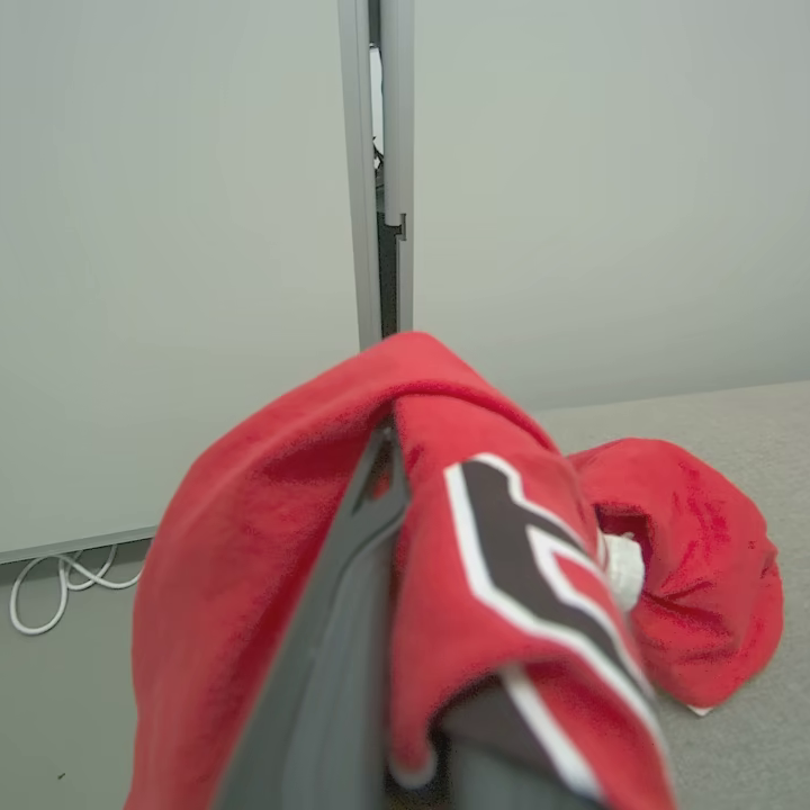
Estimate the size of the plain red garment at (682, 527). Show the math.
Real size ≈ 12.8 cm
Edge pixels: (650, 440), (741, 686)
Apparent size = √((741 - 650)² + (686 - 440)²) = 262 px
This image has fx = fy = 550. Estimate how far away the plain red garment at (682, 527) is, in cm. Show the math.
Distance from the camera = focal length × real size / apparent size = 550 × 12.8 / 262 = 26.9 cm
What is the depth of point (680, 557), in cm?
25.3
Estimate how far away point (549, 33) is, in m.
0.60
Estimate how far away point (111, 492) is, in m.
0.75
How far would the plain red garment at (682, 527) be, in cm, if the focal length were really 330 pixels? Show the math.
Distance from the camera = focal length × real size / apparent size = 330 × 12.8 / 262 = 16.1 cm
